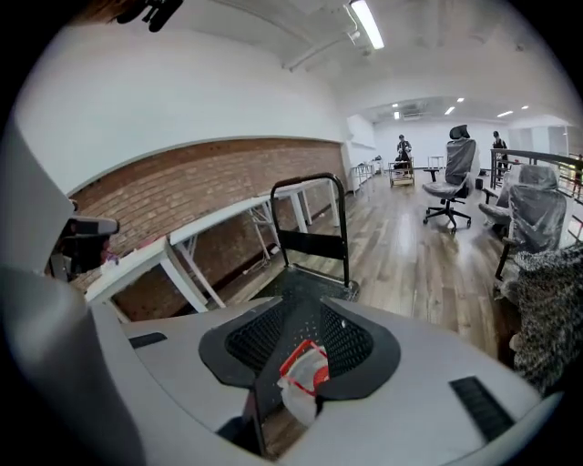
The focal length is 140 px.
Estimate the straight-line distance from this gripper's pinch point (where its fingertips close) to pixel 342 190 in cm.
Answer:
55.1

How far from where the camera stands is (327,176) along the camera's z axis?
0.59 m

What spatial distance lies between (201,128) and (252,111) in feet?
2.19

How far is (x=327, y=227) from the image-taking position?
2061 mm

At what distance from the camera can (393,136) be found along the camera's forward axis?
4.22 meters

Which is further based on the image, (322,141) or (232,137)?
(322,141)

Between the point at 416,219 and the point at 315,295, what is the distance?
176.3 cm

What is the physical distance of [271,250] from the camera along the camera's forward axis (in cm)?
169.6

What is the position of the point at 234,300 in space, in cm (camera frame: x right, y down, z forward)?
(-58.1, 62.4, 112.1)

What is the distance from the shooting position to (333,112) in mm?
2580

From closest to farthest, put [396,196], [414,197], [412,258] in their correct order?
1. [412,258]
2. [414,197]
3. [396,196]

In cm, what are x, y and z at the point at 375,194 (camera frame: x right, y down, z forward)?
(188.8, -93.9, 303.0)

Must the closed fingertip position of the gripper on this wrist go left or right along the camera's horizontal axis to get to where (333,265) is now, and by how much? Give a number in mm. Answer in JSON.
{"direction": "right", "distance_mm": 343}

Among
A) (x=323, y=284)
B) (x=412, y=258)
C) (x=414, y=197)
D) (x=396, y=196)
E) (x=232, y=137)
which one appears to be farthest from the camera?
(x=396, y=196)

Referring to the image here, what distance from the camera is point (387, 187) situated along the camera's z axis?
342.2 centimetres

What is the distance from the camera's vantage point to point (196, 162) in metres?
1.03

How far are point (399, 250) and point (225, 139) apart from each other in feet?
6.71

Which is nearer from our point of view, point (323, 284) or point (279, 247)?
point (323, 284)

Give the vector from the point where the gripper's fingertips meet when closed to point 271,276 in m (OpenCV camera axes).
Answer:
(-0.265, 0.384, 1.226)

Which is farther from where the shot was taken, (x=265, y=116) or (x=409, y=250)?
(x=265, y=116)

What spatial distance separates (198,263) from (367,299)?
1.47 meters

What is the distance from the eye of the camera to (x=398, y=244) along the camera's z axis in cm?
123.2

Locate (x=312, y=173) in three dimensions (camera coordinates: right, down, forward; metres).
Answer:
(0.270, -1.084, 2.381)

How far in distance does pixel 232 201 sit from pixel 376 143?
625.4 centimetres

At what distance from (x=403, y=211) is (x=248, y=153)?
234.9cm

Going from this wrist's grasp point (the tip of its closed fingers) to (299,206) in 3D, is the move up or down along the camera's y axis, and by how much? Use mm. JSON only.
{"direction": "up", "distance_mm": 311}

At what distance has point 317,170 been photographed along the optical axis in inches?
98.03
